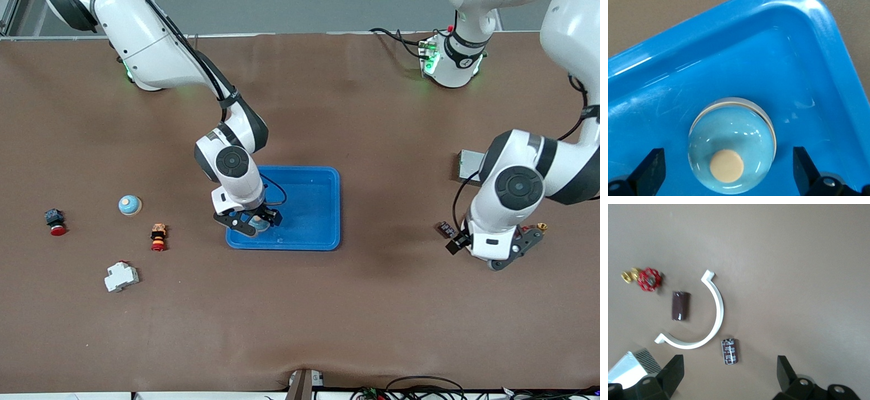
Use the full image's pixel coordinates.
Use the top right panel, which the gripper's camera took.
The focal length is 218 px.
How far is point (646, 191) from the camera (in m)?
0.12
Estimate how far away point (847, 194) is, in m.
0.10
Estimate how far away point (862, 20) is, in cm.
15.8
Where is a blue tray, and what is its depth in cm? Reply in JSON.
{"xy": [635, 88], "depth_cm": 16.5}
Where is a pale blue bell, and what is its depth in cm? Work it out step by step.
Location: (730, 145)
Edges: (732, 97), (732, 194)
Size in pixels = 194 - 97 = 97 px
Actual size ≈ 6.3 cm
Distance from the camera = focal length * actual size / size in pixels = 218 * 6.3 / 97 = 14.2 cm
